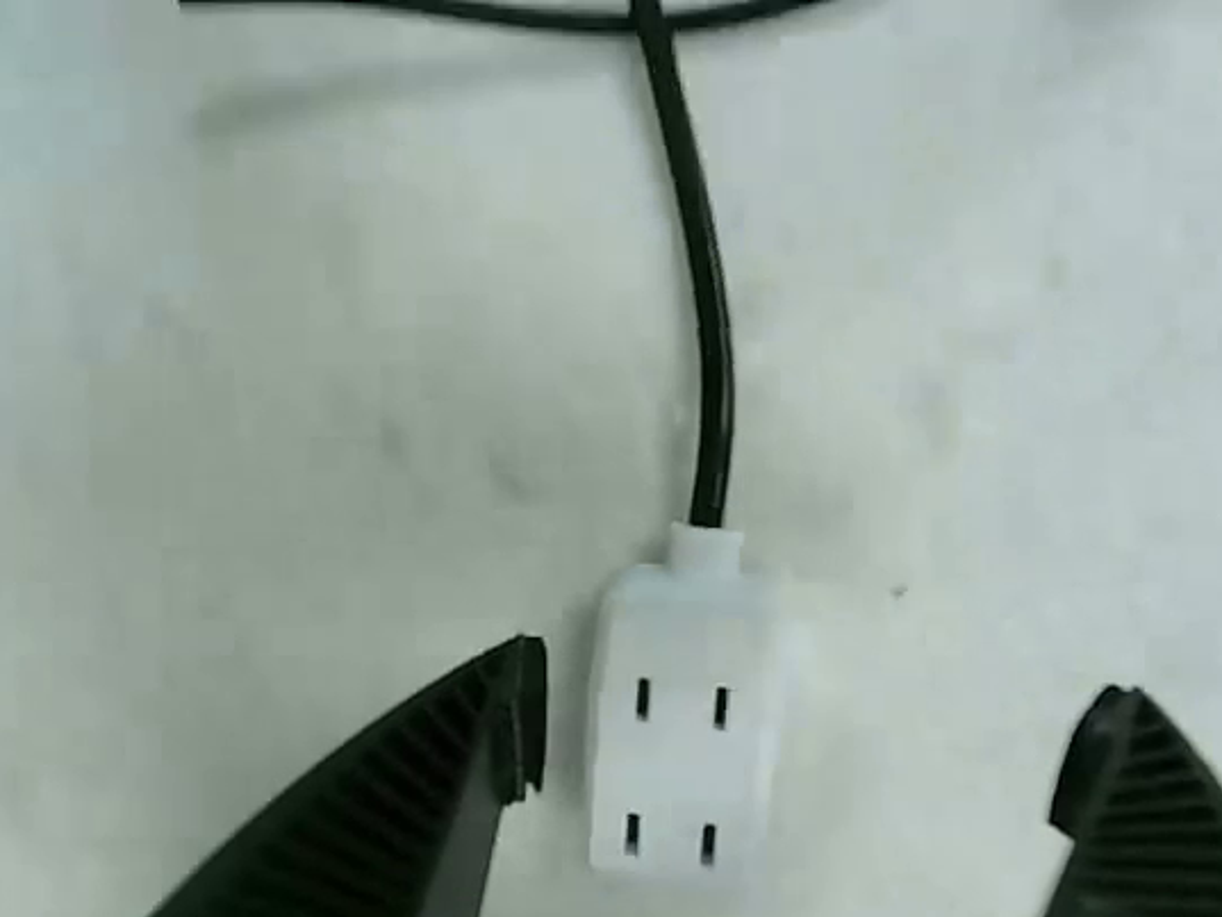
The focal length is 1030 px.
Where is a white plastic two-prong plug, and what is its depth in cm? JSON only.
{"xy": [692, 672], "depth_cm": 18.0}
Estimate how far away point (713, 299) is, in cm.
17.5
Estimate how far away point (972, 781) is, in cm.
17.7
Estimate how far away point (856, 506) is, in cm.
17.6
